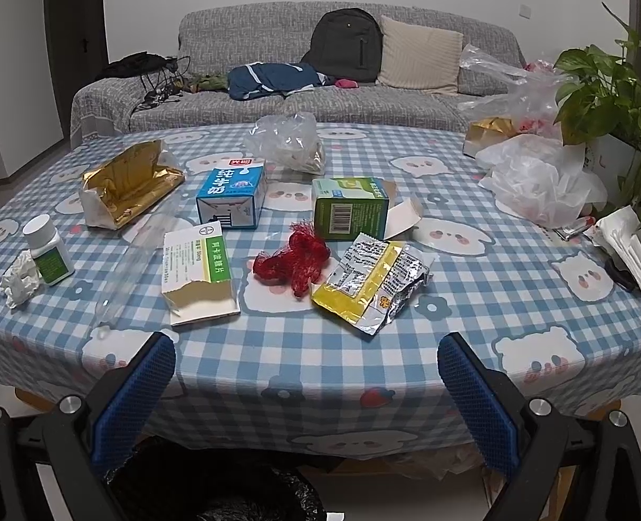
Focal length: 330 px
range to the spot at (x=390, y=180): 0.458 m
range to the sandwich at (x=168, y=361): not in frame
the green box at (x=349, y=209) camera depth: 0.323 m
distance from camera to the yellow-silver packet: 0.267 m
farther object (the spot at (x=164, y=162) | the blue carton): the spot at (x=164, y=162)
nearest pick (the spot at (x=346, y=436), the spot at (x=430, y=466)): the spot at (x=346, y=436)
